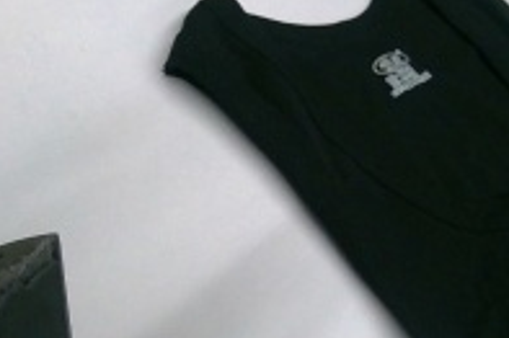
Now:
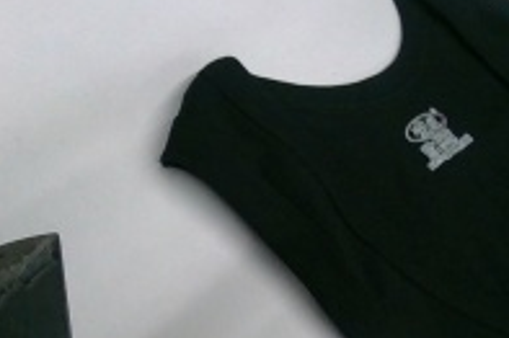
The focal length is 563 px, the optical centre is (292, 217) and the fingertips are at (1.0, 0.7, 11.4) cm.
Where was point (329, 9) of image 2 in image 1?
out of view
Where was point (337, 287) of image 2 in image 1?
[310, 177]
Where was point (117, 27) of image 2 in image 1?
out of view
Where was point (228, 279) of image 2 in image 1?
[219, 166]
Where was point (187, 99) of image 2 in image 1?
[187, 21]
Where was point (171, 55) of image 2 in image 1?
out of view
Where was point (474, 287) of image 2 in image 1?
[427, 188]
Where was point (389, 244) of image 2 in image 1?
[355, 149]
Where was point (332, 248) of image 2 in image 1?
[307, 147]
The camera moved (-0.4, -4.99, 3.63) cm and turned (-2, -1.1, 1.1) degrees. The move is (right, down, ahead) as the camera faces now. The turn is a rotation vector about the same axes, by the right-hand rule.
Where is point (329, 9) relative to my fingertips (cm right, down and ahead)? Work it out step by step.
In image 1: out of view, so can't triangulate
Estimated depth ≈ 26.4 cm
Right of the camera = (x - centre x) × depth / focal length = (329 - 292) × 26.4 / 563 = 1.7 cm
Down from the camera = (y - centre y) × depth / focal length = (9 - 217) × 26.4 / 563 = -9.8 cm
Offset = (right, down, depth) - fingertips = (1.7, -9.8, 26.4) - (1.0, 0.7, 11.4) = (0.7, -10.5, 15.0) cm
Between the fingers? no
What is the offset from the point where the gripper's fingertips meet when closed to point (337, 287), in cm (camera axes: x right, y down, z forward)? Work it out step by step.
In image 1: (310, 177)
Lens distortion: small
Without the rotation = (310, 177) rotated by (2, 1.1, -1.1) degrees = (320, 157)
Disparity in y = 157 - 287 = -130 px
Pixels from centre = 157 - 217 = -60 px
Depth = (focal length × move down - pixels from centre × move ahead) / disparity = (563 × (-4.99) - (-60) × 3.63) / (-130) = (-2809.37 - (-217.8)) / (-130) = -2591.57 / (-130) = 19.9 cm
Right of the camera = (x - centre x) × depth / focal length = (337 - 292) × 19.9 / 563 = 1.6 cm
Down from the camera = (y - centre y) × depth / focal length = (287 - 217) × 19.9 / 563 = 2.5 cm
Offset = (right, down, depth) - fingertips = (1.6, 2.5, 19.9) - (1.0, 0.7, 11.4) = (0.6, 1.8, 8.5) cm
Between the fingers? no
